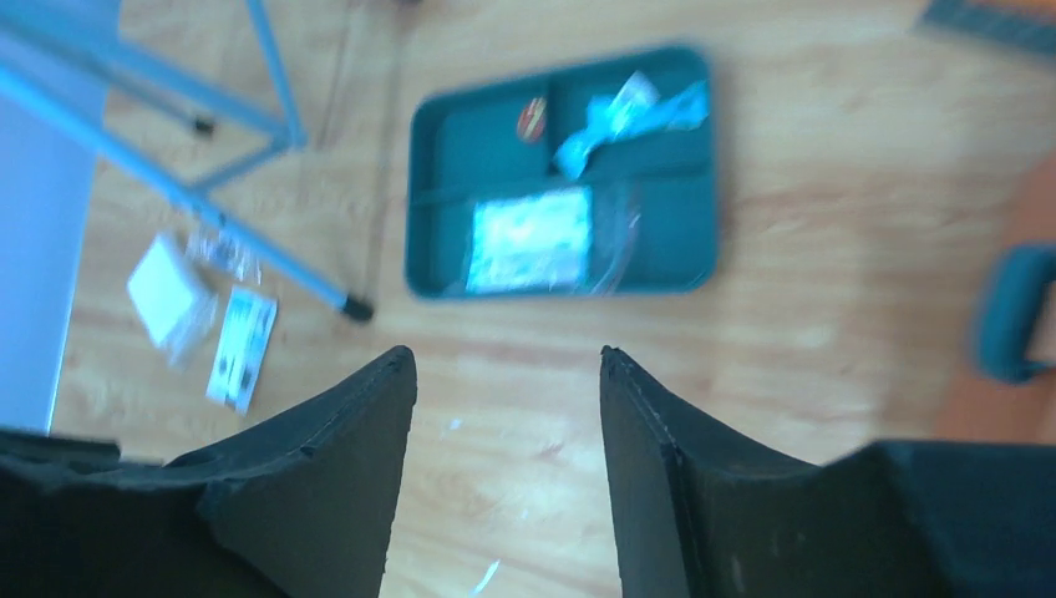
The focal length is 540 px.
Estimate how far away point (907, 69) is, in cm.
29.6
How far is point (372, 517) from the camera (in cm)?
10.9
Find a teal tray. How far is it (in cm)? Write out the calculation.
Location: (475, 161)
Edge pixels: (408, 177), (716, 168)
Size in the image = √((716 − 408)² + (177 − 168)²) = 308 px
Physical size ≈ 21.7 cm
Depth = focal length × physical size ÷ size in the image = 540 × 21.7 ÷ 308 = 38.0 cm
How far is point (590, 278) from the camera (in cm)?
34.1
